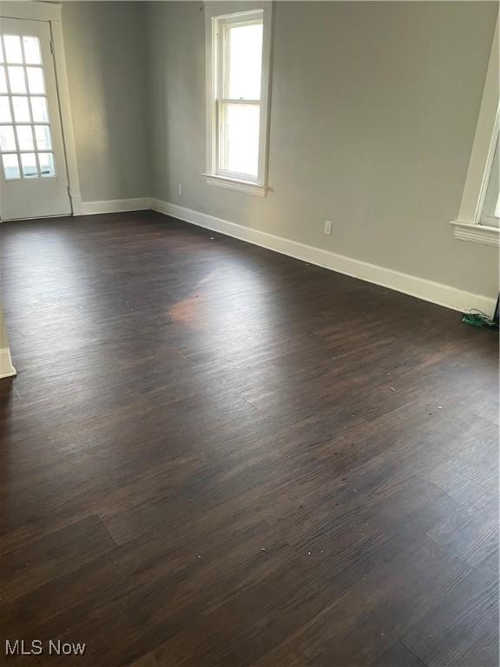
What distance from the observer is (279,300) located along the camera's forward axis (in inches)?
137

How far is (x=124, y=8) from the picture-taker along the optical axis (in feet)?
18.1

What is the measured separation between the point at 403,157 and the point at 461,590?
2945mm

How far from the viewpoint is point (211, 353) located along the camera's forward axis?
270 cm

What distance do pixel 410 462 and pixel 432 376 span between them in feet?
2.53

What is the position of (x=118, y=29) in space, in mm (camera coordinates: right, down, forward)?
(-1504, -3479, 5551)

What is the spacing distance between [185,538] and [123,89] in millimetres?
5729

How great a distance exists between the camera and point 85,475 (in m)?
1.77

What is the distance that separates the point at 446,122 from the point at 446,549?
274 cm

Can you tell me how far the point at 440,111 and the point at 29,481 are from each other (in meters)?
3.22

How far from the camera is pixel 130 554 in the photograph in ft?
4.78

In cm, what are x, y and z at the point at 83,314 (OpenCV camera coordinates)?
(-107, -12, 314)

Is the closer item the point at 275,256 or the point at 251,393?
the point at 251,393

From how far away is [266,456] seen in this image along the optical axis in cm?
190

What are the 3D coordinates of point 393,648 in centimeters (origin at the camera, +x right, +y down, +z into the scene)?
(36, 80, 123)

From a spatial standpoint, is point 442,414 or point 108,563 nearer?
point 108,563

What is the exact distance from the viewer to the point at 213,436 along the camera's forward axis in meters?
2.01

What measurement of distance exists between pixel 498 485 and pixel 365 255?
2482mm

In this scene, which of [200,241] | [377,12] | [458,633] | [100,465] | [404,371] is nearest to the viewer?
[458,633]

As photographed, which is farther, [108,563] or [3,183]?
[3,183]

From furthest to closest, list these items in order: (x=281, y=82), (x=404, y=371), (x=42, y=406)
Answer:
(x=281, y=82) > (x=404, y=371) > (x=42, y=406)

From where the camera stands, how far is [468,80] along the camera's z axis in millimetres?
3018

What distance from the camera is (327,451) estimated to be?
1.95 meters
